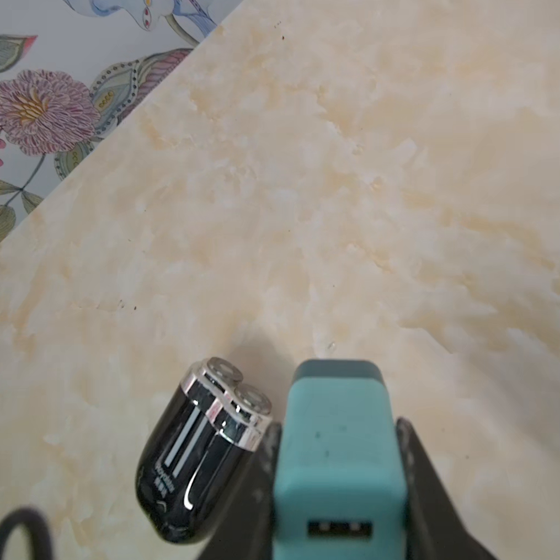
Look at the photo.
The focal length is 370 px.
the shaver located at (212, 423) left/right of gripper: Left
remaining stroke from the jaw tips to the shaver located at (212, 423): 2.2 inches
